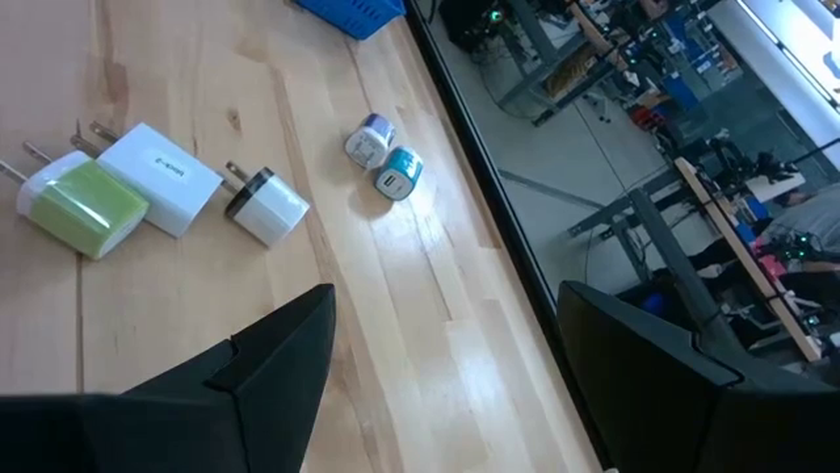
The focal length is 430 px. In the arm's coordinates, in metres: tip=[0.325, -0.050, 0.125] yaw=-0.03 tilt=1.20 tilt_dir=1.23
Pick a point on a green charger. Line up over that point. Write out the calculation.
Green charger: pixel (80, 204)
Where the gripper would land: (249, 438)
Offset right in the picture: about -0.100 m
Offset up in the picture: about 0.062 m
Picture right, in the arm's axes = (cos(yaw), sin(yaw)) = (cos(-0.03), sin(-0.03)) = (1.000, -0.030)
Picture up, in the arm's axes = (-sin(yaw), cos(yaw)) = (0.030, 1.000)
Move = offset right * picture right + offset up * picture up = -0.100 * (1.000, -0.030) + 0.062 * (0.030, 1.000) = (-0.098, 0.065) m
New position = tip + move = (0.325, -0.050) + (-0.098, 0.065) = (0.227, 0.015) m
Length of the move = sqrt((-0.098)^2 + 0.065^2) = 0.118 m
Lined up before the move (within 0.02 m)? 0.118 >= 0.02, so no
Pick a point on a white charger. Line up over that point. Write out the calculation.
White charger: pixel (267, 208)
Where the gripper would land: (249, 438)
Offset right in the picture: about -0.031 m (measured in the arm's xy plane; from this camera angle, the point appears right of the landing spot)
Offset up in the picture: about 0.105 m
Picture right, in the arm's axes = (cos(yaw), sin(yaw)) = (cos(-0.03), sin(-0.03)) = (1.000, -0.030)
Picture up, in the arm's axes = (-sin(yaw), cos(yaw)) = (0.030, 1.000)
Move = offset right * picture right + offset up * picture up = -0.031 * (1.000, -0.030) + 0.105 * (0.030, 1.000) = (-0.028, 0.106) m
New position = tip + move = (0.325, -0.050) + (-0.028, 0.106) = (0.297, 0.056) m
Length of the move = sqrt((-0.028)^2 + 0.106^2) = 0.110 m
Lined up before the move (within 0.02 m)? 0.110 >= 0.02, so no
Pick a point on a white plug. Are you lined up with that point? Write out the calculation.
White plug: pixel (145, 159)
Where the gripper would land: (249, 438)
Offset right in the picture: about -0.091 m
Offset up in the picture: about 0.100 m
Picture right, in the arm's axes = (cos(yaw), sin(yaw)) = (cos(-0.03), sin(-0.03)) = (1.000, -0.030)
Picture up, in the arm's axes = (-sin(yaw), cos(yaw)) = (0.030, 1.000)
Move = offset right * picture right + offset up * picture up = -0.091 * (1.000, -0.030) + 0.100 * (0.030, 1.000) = (-0.088, 0.103) m
New position = tip + move = (0.325, -0.050) + (-0.088, 0.103) = (0.237, 0.053) m
Length of the move = sqrt((-0.088)^2 + 0.103^2) = 0.135 m
Lined up (within 0.02 m)? 0.135 >= 0.02, so no
